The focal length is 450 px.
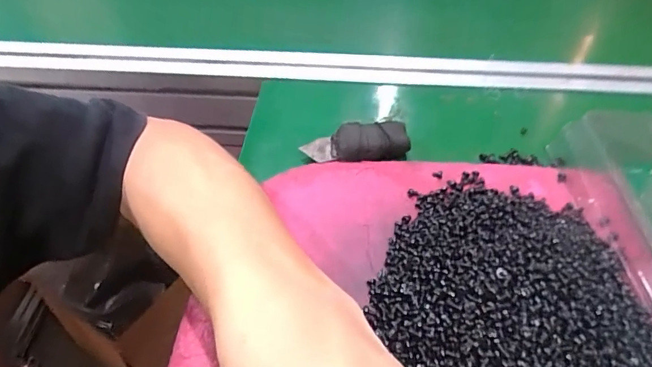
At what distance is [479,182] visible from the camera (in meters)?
0.279

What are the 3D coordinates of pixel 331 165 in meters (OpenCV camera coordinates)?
(0.004, -0.012, 0.295)

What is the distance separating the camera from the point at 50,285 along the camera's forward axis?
0.920 m

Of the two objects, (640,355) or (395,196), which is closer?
(640,355)

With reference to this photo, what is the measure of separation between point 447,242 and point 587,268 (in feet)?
0.215

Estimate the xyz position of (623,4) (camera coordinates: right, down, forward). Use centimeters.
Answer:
(51.9, -31.1, 78.6)

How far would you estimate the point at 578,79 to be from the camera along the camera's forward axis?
381 mm

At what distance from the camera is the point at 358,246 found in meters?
0.254

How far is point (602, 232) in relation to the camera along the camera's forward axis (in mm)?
255

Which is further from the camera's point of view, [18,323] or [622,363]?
[18,323]

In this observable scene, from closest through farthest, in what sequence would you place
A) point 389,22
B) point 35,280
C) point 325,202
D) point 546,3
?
point 325,202
point 389,22
point 546,3
point 35,280

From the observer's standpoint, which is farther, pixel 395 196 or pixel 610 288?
pixel 395 196

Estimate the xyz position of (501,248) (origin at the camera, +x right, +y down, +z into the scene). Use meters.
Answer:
(0.088, 0.032, 0.225)

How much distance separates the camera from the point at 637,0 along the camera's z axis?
0.782 m

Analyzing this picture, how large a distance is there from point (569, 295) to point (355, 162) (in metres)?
0.144

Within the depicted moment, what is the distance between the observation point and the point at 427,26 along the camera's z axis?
70.3 centimetres

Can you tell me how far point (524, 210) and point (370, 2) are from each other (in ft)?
1.386

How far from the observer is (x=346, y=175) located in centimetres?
29.0

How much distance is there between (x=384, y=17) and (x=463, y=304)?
0.534 meters

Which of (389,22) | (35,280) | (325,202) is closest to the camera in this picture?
(325,202)

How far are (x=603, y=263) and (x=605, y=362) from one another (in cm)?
5.2

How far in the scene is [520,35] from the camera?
2.617 feet

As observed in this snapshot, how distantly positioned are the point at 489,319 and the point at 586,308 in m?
0.044
